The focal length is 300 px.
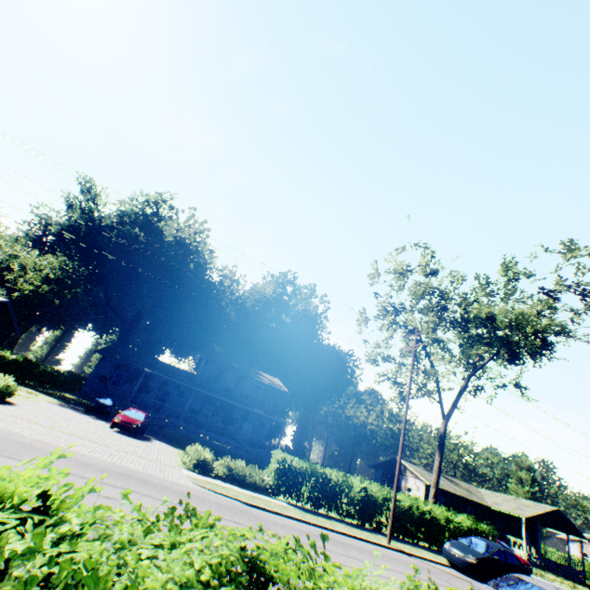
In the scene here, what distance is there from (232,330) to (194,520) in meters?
63.1

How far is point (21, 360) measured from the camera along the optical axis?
29965 millimetres

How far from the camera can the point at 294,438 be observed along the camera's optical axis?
7522 cm

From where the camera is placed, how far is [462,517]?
19970 millimetres

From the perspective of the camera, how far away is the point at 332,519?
1576cm

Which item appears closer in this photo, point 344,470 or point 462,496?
point 462,496

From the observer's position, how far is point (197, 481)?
13.0 metres

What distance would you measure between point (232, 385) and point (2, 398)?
21818 millimetres

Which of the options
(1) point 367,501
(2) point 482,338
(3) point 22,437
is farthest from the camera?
(2) point 482,338

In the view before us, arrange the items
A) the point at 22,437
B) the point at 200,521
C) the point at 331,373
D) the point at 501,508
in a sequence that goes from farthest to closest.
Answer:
the point at 331,373 → the point at 501,508 → the point at 22,437 → the point at 200,521

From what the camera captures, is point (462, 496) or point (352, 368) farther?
point (352, 368)

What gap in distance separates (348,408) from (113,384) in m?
59.0

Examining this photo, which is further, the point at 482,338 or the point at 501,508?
the point at 501,508

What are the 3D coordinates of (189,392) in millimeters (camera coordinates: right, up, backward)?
(-11953, -11109, -33655)

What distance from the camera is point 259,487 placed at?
16171 millimetres

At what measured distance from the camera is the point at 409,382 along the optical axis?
18185 millimetres

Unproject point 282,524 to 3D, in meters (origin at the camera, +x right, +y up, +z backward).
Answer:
(-0.48, -8.84, -11.38)

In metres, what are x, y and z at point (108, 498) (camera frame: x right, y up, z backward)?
(-4.74, -5.19, -7.53)

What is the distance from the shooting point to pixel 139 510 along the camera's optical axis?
5.78 ft

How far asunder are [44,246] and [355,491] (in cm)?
5181

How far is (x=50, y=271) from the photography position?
5475 centimetres

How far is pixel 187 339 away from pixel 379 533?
135 ft

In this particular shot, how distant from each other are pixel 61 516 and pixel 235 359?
63.4 metres
